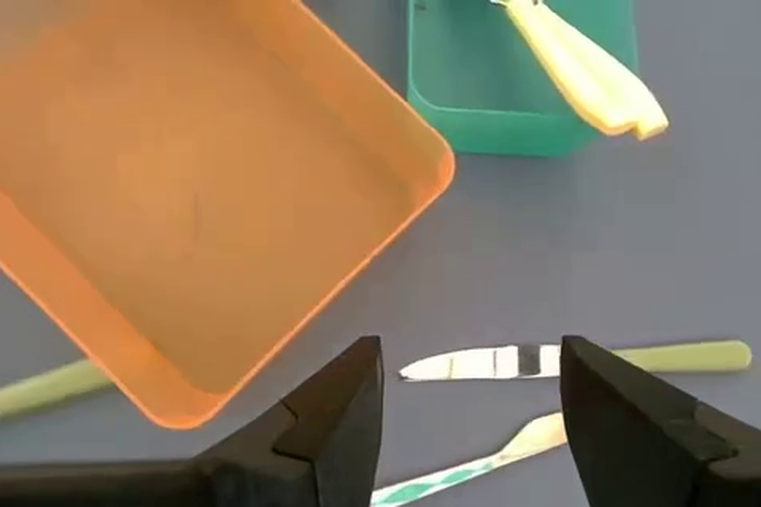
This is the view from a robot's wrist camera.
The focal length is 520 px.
From the camera's view, does putting your hand on the left side of the fork at (469,468) and pushing move the fork at (469,468) toward the green-handled knife at (685,358)?
=> yes
Seen from the camera, is the motion left or right when the hand shifts sideways from where the fork at (469,468) is to where the green-handled knife at (685,358) is?
=> right
